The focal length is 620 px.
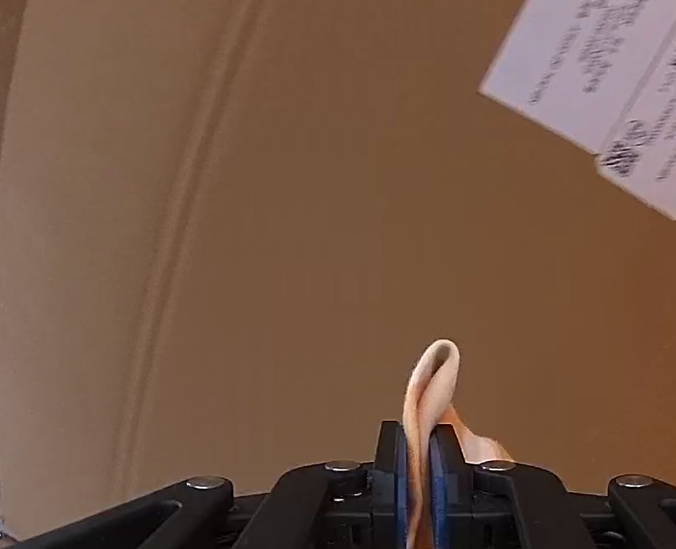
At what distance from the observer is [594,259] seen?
0.750ft

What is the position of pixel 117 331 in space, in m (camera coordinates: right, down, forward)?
(-0.117, 0.029, 0.317)

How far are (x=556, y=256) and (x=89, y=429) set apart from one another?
0.293 metres

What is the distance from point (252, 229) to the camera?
0.266 metres

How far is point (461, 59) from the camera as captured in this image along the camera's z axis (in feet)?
0.692

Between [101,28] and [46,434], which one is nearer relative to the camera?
[101,28]

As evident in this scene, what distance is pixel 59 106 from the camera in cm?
27.3

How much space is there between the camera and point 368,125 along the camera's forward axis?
0.231m

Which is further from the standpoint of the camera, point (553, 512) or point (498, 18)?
point (498, 18)

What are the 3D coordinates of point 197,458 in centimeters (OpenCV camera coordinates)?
(-8.2, 10.4, 34.2)

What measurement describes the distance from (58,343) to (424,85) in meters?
0.253

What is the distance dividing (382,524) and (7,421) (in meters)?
0.399

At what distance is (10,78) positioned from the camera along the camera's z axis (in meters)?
0.279

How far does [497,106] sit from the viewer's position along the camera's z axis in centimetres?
21.4

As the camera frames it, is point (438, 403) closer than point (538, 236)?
Yes

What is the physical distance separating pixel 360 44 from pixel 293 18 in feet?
0.091

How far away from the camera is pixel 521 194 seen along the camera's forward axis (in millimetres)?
226

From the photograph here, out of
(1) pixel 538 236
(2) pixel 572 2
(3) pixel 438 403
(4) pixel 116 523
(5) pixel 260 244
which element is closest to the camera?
(4) pixel 116 523

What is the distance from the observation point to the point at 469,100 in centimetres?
21.6

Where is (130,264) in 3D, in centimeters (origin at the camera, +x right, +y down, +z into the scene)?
(-10.2, -0.5, 29.5)

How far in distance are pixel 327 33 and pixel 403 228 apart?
0.081 metres

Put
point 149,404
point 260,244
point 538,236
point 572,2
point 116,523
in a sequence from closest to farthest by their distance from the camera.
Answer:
1. point 116,523
2. point 572,2
3. point 538,236
4. point 260,244
5. point 149,404

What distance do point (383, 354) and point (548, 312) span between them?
0.246 feet
